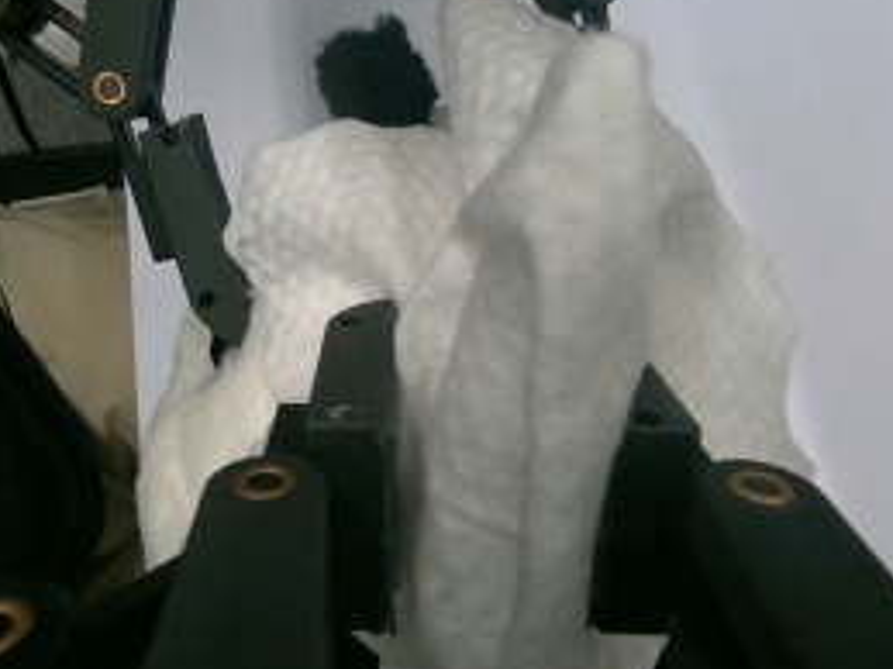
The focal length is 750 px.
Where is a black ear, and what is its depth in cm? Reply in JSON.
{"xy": [377, 63], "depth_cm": 28.1}
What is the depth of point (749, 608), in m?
0.055
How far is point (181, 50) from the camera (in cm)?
28.5
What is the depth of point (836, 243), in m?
0.254
